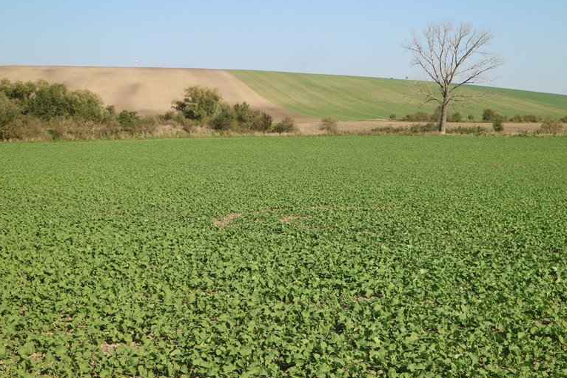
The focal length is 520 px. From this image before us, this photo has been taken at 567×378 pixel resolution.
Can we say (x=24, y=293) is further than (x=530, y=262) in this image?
No

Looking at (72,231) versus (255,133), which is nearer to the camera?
(72,231)

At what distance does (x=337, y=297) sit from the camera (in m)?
9.98

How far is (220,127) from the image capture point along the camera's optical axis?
6547 centimetres

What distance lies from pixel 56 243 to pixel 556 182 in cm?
2350

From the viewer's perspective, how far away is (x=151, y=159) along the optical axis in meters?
37.5

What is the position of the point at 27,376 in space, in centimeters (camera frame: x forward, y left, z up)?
(694, 337, -247)

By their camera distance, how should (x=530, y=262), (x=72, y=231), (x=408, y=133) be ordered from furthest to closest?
(x=408, y=133), (x=72, y=231), (x=530, y=262)

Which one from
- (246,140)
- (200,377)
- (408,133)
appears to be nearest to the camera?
(200,377)

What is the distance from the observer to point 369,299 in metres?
10.1

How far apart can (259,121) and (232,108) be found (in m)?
5.36

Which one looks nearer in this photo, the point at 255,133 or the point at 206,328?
the point at 206,328

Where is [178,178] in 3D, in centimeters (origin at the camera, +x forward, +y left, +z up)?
(2750, 549, 54)

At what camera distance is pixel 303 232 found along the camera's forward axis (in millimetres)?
15367

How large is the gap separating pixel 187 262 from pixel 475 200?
43.2 ft

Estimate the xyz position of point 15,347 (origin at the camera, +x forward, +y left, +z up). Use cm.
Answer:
(796, 405, -239)

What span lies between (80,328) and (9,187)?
1817 centimetres

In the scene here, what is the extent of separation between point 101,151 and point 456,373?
132ft

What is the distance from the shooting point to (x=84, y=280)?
35.9 feet

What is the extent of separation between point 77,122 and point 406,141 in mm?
34624

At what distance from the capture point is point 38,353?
788 cm

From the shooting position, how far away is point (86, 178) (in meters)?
27.4

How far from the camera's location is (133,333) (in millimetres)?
8499
